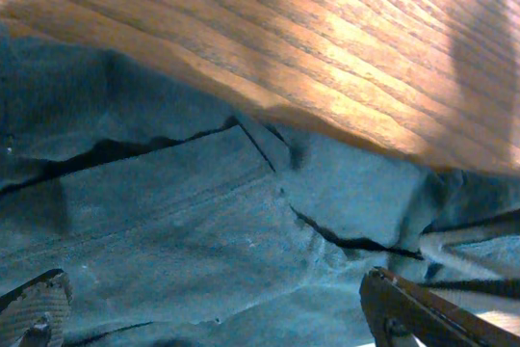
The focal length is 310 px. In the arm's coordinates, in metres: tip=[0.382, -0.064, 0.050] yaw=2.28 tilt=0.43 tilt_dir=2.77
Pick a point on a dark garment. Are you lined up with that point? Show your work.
Dark garment: at (192, 207)
Going straight down, the gripper lands at: (175, 227)
Offset right in the picture ≈ 0.008 m
Offset up in the picture ≈ 0.008 m
Picture right, in the arm's axes = (cos(yaw), sin(yaw)) = (cos(2.28), sin(2.28)) = (-0.651, 0.759)
Picture up, in the arm's axes = (-sin(yaw), cos(yaw)) = (-0.759, -0.651)
Move = offset right × picture right + offset up × picture up = 0.008 × (-0.651, 0.759) + 0.008 × (-0.759, -0.651) = (-0.011, 0.001) m
New position = tip + move = (0.382, -0.064) + (-0.011, 0.001) = (0.371, -0.063) m
Distance to move = √((-0.011)² + 0.001²) = 0.011 m
Lined up (within 0.02 m)? 0.011 < 0.02, so yes
